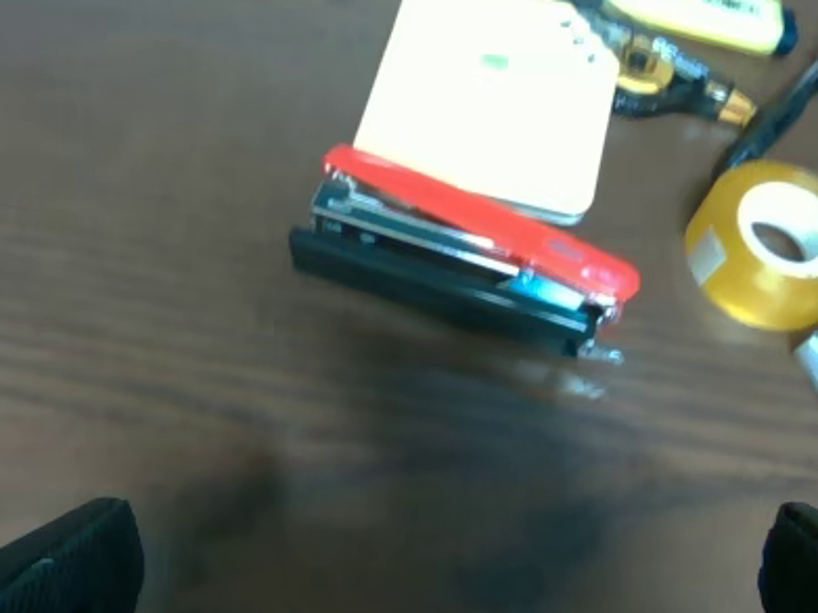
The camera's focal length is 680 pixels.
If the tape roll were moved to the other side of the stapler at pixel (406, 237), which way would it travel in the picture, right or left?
Left.

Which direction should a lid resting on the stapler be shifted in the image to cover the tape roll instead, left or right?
Right.

